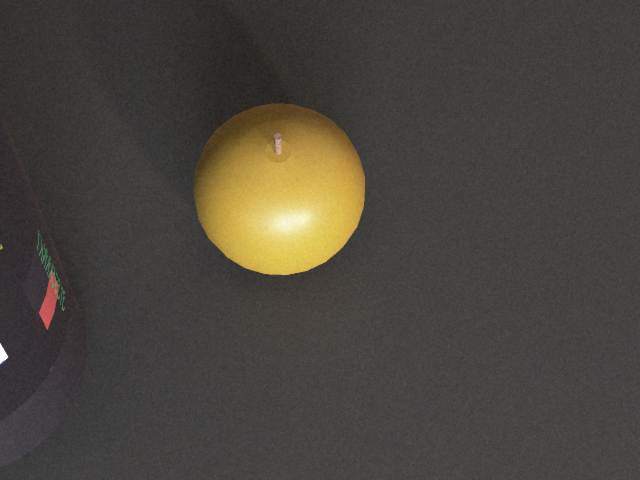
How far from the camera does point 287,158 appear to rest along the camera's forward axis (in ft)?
1.459

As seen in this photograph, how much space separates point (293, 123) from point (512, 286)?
0.102 meters

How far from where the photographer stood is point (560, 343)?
47.8cm

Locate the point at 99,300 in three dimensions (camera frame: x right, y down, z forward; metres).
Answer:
(-0.079, 0.022, 0.482)

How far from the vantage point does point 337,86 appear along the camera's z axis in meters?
0.520

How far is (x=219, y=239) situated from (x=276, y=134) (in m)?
0.044

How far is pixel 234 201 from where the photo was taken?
445 millimetres

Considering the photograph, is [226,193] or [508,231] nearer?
[226,193]

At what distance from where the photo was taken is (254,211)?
44.4 centimetres

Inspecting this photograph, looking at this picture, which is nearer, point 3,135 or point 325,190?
point 3,135

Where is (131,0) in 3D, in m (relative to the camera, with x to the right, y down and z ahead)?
(-0.075, -0.095, 0.536)

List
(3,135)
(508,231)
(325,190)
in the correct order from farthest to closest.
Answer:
(508,231) → (325,190) → (3,135)

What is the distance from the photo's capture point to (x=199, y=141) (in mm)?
510

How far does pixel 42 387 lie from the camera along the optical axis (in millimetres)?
430

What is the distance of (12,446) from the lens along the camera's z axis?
0.445 metres

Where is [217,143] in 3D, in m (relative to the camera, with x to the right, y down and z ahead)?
(-0.035, -0.033, 0.456)

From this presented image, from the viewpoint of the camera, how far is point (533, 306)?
0.483 metres

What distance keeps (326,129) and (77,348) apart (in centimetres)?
11.2

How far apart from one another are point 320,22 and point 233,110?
0.052 meters

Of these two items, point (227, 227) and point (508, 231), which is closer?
point (227, 227)

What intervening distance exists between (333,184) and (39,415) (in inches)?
4.84

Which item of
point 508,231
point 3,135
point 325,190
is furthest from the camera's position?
point 508,231

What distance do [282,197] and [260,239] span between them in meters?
0.017
